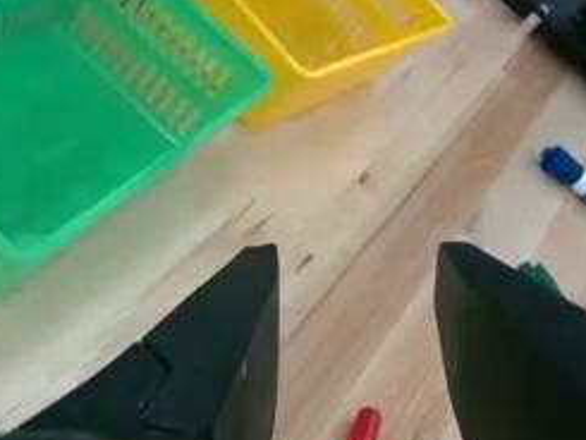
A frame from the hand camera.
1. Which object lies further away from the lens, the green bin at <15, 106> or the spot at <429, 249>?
spot at <429, 249>
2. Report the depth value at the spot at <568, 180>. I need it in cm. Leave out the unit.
51.6
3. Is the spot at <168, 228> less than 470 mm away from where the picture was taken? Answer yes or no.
Yes
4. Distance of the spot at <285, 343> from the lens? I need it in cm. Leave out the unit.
32.8
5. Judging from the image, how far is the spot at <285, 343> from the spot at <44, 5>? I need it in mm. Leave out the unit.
184
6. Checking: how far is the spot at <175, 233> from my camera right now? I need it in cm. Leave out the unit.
33.1
